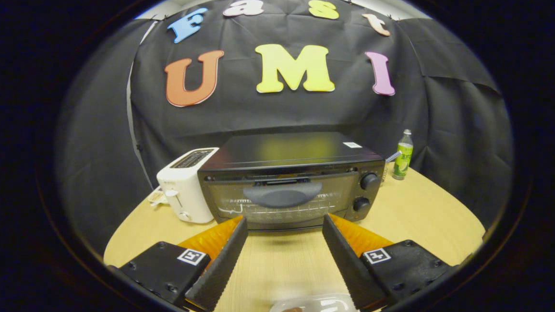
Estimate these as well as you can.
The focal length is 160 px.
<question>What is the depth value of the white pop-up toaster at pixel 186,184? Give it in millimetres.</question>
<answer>278 mm, roughly.</answer>
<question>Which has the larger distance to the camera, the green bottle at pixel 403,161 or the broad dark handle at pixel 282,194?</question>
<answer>I think the green bottle.</answer>
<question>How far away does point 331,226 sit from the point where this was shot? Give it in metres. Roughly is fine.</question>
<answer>That's 0.11 m.</answer>
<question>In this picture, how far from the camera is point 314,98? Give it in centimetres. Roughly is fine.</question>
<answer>Maybe 62 cm.</answer>
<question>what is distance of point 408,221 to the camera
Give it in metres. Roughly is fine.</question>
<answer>It's 0.26 m away.</answer>
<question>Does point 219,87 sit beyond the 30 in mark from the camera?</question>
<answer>no</answer>
